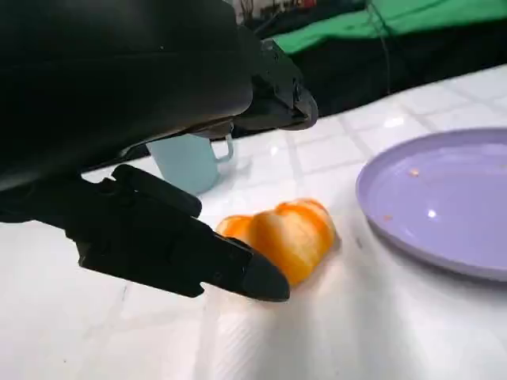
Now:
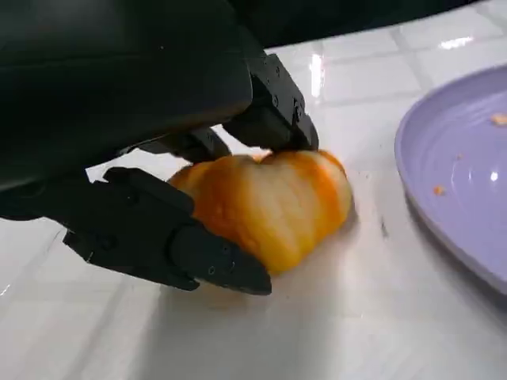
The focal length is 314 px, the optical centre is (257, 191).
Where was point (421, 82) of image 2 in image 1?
[363, 152]
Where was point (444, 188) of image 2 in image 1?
[390, 215]
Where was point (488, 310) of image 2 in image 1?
[422, 274]
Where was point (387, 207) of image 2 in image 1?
[359, 232]
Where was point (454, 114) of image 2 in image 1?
[387, 172]
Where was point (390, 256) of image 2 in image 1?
[367, 258]
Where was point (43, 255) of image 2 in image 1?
[120, 301]
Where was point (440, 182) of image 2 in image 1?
[386, 212]
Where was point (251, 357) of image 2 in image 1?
[299, 325]
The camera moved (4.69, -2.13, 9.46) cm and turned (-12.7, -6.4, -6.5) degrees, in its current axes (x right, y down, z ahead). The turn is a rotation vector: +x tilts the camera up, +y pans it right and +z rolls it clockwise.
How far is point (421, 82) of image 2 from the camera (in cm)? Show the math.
Match in image 1: (363, 152)
Lens distortion: small
Corrected for the turn = (363, 152) rotated by (12.7, 6.4, 6.5) degrees = (419, 90)
Shift in y = 90 - 82 = 8 px, too small to triangulate
Depth: about 26.2 cm
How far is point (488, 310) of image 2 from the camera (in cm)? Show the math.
Match in image 1: (422, 274)
Lens distortion: small
Corrected for the turn = (422, 274) rotated by (12.7, 6.4, 6.5) degrees = (455, 226)
Shift in y = 226 - 310 = -84 px
Pixels from centre = 226 - 191 = 35 px
Depth = (focal length * move down - pixels from centre * move ahead) / shift = (314 * (-2.13) - 35 * 9.46) / (-84) = (-668.82 - 331.1) / (-84) = -999.92 / (-84) = 11.9 cm
